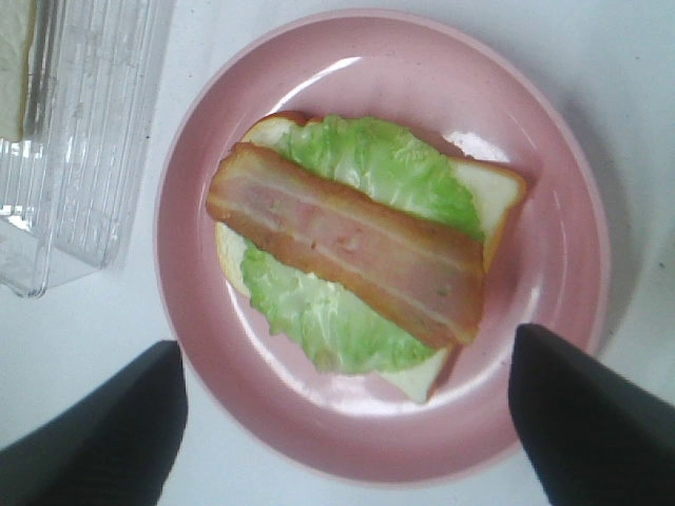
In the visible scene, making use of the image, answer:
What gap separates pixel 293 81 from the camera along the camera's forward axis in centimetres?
25.1

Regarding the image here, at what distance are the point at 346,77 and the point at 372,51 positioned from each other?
0.70 inches

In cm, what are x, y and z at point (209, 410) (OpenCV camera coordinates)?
(-7.5, 10.4, 31.3)

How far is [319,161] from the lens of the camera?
0.229 m

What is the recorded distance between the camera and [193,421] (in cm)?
31.9

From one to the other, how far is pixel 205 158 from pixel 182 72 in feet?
0.190

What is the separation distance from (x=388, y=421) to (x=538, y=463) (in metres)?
0.157

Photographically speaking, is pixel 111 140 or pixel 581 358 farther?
pixel 111 140

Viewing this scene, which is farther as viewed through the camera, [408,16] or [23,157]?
[23,157]

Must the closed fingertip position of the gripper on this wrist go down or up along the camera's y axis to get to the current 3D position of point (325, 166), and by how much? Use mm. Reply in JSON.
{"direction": "up", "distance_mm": 61}

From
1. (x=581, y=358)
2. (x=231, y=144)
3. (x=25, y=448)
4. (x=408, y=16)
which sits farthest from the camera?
(x=231, y=144)

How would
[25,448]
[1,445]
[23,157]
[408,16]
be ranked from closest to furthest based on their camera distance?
[25,448], [408,16], [23,157], [1,445]

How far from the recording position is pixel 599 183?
0.703 ft

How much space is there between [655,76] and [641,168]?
0.113ft

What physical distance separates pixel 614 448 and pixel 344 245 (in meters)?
0.156

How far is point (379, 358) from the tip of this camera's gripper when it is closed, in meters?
0.116

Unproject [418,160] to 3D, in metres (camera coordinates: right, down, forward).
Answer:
(0.032, -0.029, 0.212)

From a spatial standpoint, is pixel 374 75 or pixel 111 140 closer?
pixel 374 75

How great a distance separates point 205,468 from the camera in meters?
0.320

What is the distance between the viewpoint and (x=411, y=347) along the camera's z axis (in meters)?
0.225

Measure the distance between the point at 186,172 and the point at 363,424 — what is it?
152mm

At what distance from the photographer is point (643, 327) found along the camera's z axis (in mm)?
215

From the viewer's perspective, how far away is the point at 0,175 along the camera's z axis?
1.177 feet

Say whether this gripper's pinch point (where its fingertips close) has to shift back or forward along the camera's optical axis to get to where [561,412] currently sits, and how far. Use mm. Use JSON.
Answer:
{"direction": "back", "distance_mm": 25}

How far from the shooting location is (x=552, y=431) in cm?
9.9

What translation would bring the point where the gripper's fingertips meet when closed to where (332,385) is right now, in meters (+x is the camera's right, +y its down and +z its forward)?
(-0.003, 0.046, 0.148)

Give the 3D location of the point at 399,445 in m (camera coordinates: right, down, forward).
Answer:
(0.029, 0.099, 0.248)
